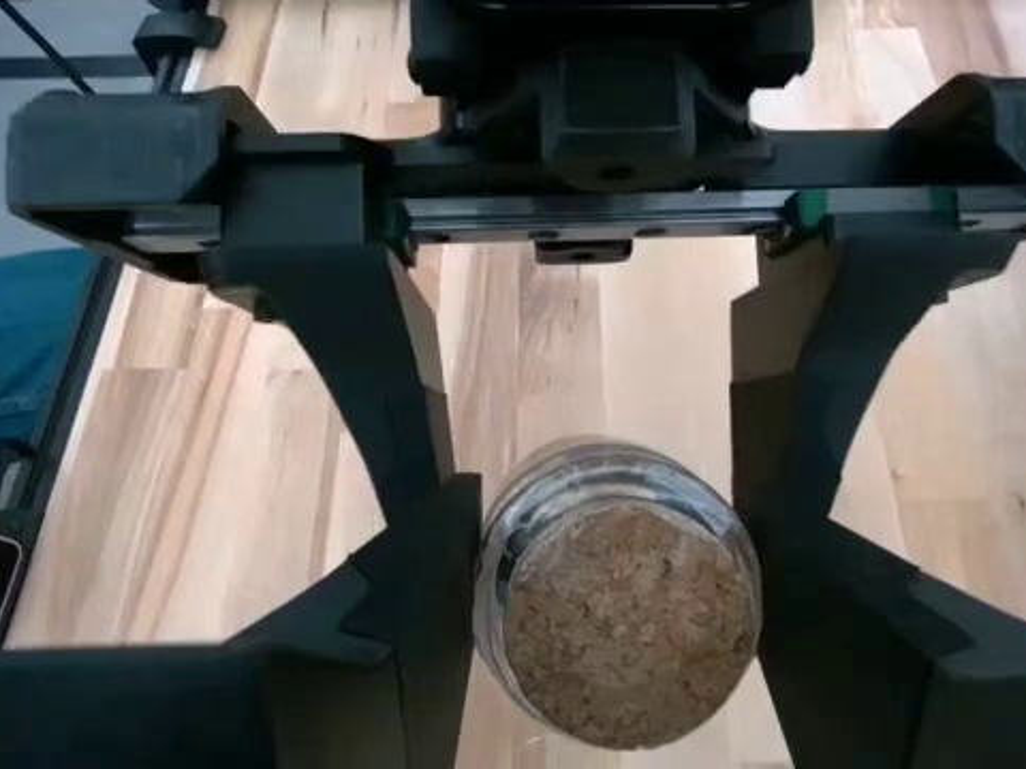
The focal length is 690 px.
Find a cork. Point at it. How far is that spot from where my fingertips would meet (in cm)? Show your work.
Where the fingertips would meet: at (615, 509), depth ≈ 10.9 cm
Cork: at (627, 622), depth ≈ 8.4 cm
Forward = object depth − fingertip depth = 8.4 − 10.9 = -2.5 cm
Right of the fingertips ≈ -0.1 cm
Down from the fingertips ≈ 1.0 cm
Total distance = √(forward² + right² + down²) = √((-2.5)² + (-0.1)² + 1.0²) = 2.7 cm
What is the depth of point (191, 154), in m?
0.098
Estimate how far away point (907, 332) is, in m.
0.114
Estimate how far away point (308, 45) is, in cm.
47.6
